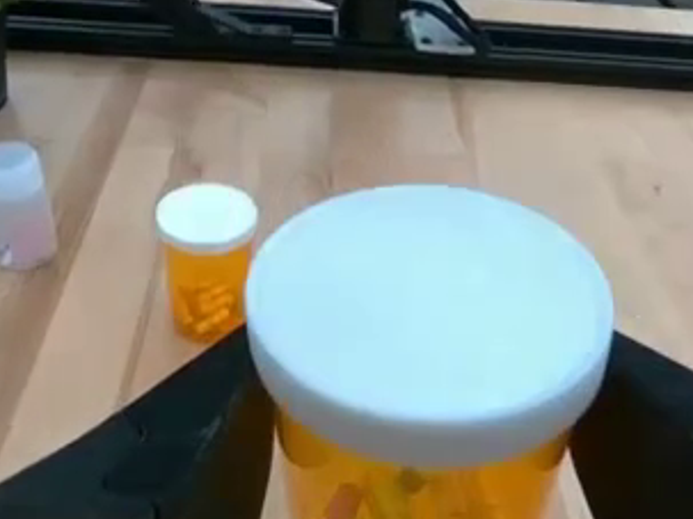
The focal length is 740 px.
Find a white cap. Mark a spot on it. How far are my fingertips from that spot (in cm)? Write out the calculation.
Where the fingertips would meet: at (413, 346), depth ≈ 10.9 cm
White cap: at (433, 318), depth ≈ 8.6 cm
Ahead = object depth − fingertip depth = 8.6 − 10.9 = -2.3 cm
Right of the fingertips ≈ 0.0 cm
Down from the fingertips ≈ -0.7 cm
Total distance = √(ahead² + right² + down²) = √((-2.3)² + 0.0² + (-0.7)²) = 2.4 cm
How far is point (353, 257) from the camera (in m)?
0.094
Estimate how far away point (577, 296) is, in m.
0.089
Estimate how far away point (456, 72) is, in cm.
60.2
